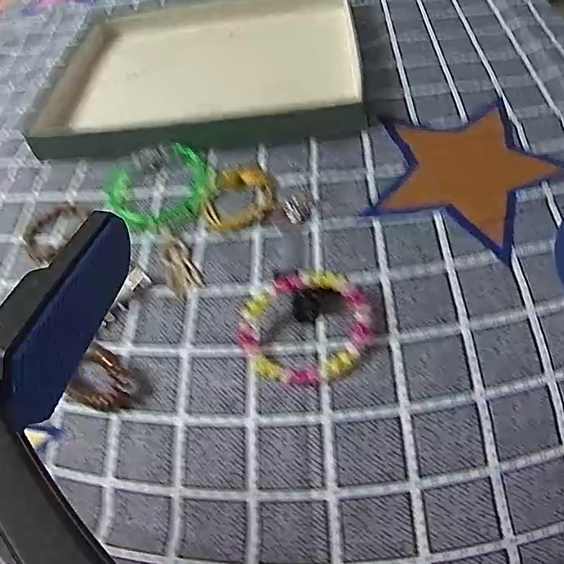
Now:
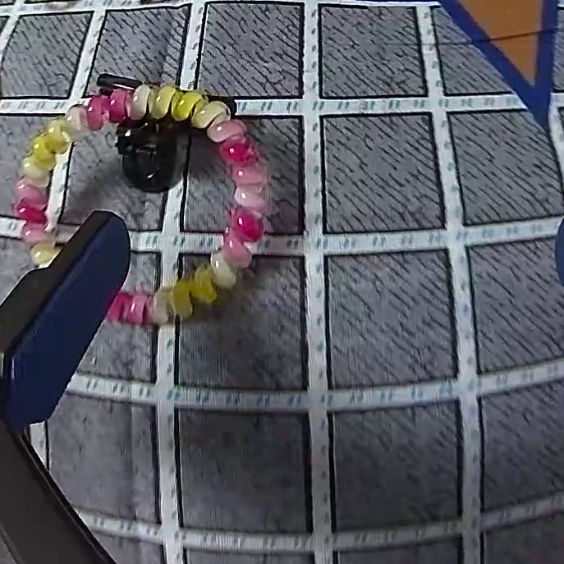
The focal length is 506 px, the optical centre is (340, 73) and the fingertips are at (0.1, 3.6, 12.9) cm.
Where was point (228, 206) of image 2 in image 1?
[350, 324]
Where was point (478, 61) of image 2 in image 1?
[470, 239]
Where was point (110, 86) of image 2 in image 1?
[284, 275]
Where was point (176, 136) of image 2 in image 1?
[320, 295]
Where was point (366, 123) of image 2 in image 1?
[414, 280]
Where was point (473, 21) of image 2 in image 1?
[466, 219]
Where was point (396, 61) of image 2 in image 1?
[426, 247]
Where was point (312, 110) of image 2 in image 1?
[385, 277]
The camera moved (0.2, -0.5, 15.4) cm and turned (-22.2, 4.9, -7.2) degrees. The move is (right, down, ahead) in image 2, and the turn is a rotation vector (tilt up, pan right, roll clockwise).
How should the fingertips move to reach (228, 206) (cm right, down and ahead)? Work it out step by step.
Same point in image 1: (350, 324)
Lens distortion: too large to triangulate
Estimated depth: about 13.4 cm
Right of the camera: about -3.1 cm
Down from the camera: about 3.7 cm
Offset = (right, down, depth) - fingertips = (-3.1, 3.7, 13.4) - (0.1, 3.6, 12.9) = (-3.2, 0.1, 0.5) cm
Would closing now pinch that exact spot? maybe
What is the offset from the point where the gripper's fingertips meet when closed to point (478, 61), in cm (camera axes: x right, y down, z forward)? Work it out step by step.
Same point in image 1: (470, 239)
Lens distortion: too large to triangulate
Estimated depth: about 16.6 cm
Right of the camera = (x - centre x) * depth / focal length = (478 - 340) * 16.6 / 506 = 4.5 cm
Down from the camera = (y - centre y) * depth / focal length = (61 - 73) * 16.6 / 506 = -0.4 cm
Offset = (right, down, depth) - fingertips = (4.5, -0.4, 16.6) - (0.1, 3.6, 12.9) = (4.4, -4.0, 3.7) cm
Would closing now pinch that exact spot? no
